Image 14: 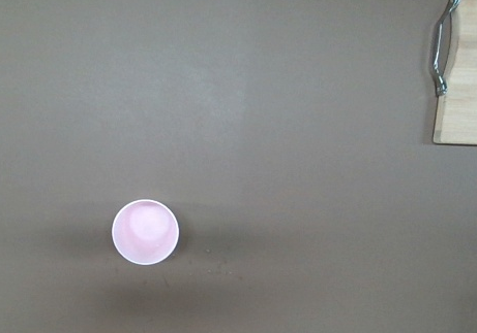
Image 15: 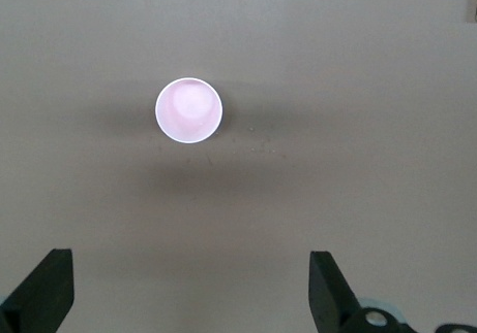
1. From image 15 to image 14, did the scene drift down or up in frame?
down
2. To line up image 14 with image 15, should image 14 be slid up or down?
up
